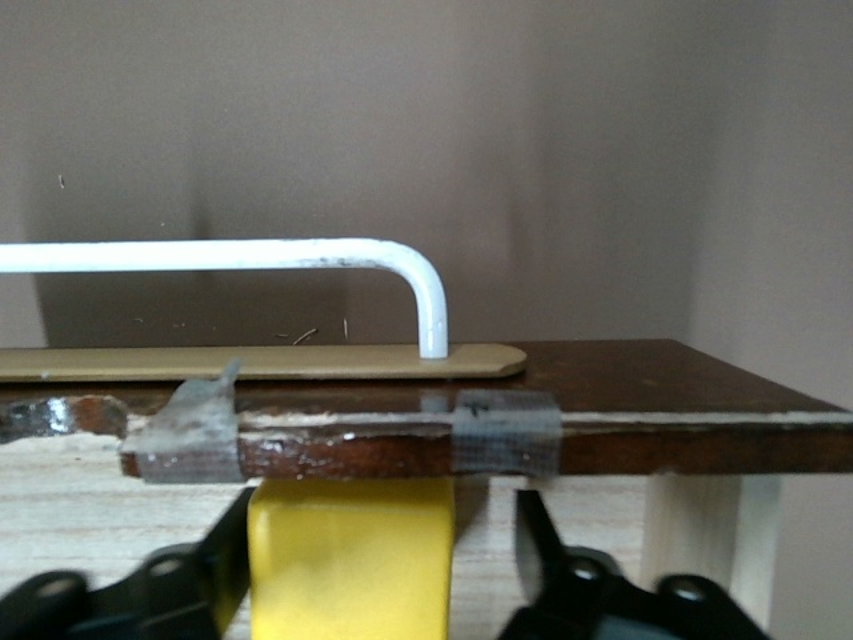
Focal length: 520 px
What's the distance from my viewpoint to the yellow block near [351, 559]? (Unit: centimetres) approximately 12.9 centimetres
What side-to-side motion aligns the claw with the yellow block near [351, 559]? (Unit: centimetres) left 0.9 centimetres
